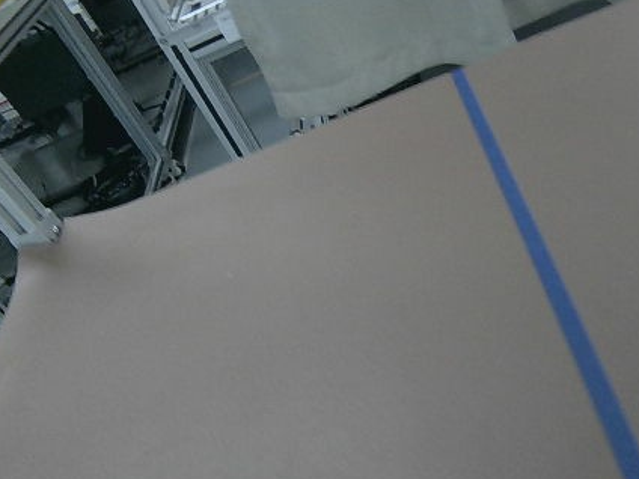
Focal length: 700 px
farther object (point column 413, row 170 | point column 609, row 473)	point column 413, row 170
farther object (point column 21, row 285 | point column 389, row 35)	point column 389, row 35
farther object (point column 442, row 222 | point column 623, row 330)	point column 442, row 222
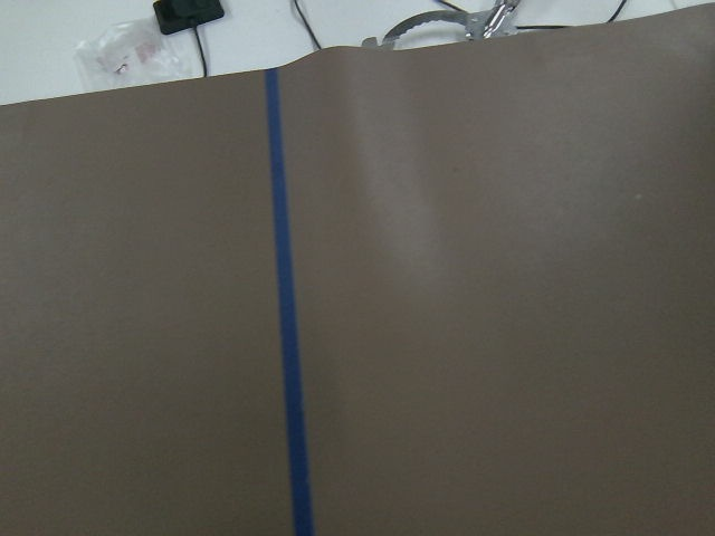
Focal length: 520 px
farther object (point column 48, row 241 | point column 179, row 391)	point column 48, row 241
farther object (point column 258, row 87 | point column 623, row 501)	point column 258, row 87
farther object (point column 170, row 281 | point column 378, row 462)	point column 170, row 281
